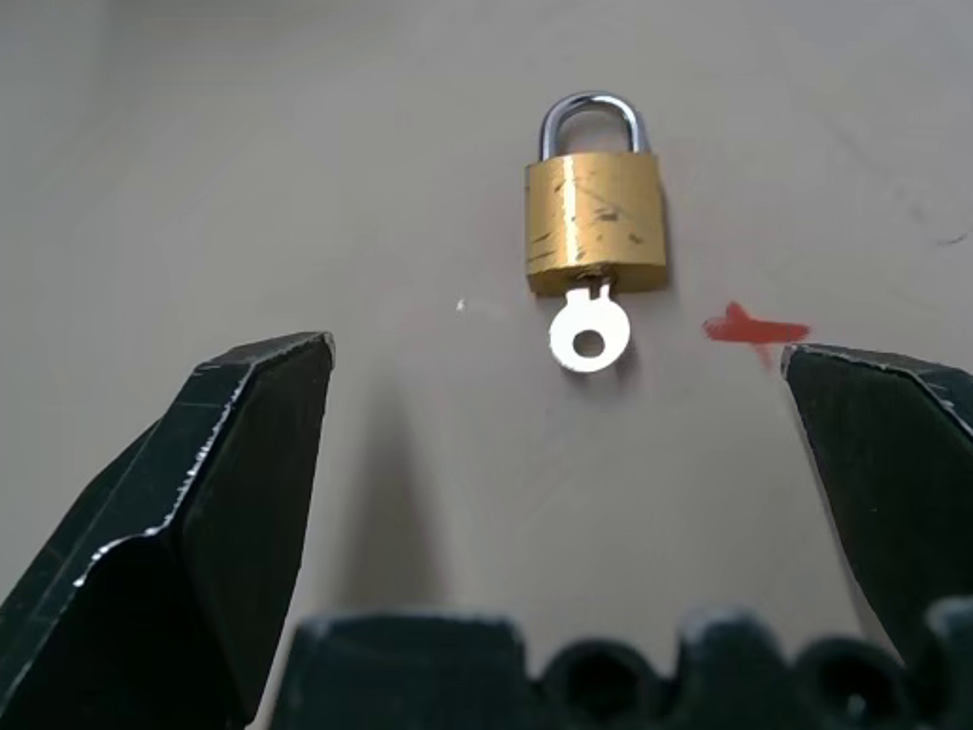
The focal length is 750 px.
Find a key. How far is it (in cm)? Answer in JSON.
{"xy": [591, 331], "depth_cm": 12.3}
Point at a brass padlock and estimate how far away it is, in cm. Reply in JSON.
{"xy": [598, 219], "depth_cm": 12.2}
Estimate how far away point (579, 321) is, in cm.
12.2
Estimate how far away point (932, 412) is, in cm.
7.1
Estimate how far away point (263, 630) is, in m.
0.071
